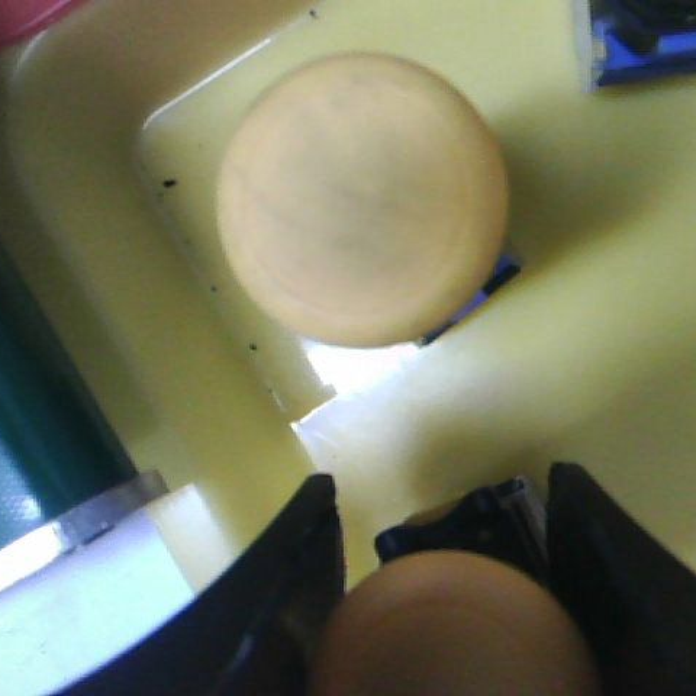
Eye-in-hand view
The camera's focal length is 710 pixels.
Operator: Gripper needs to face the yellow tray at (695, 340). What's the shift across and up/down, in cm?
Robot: 5.7 cm to the right, 1.2 cm up
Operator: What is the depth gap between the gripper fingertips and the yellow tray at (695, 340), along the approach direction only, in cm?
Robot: 5.4 cm
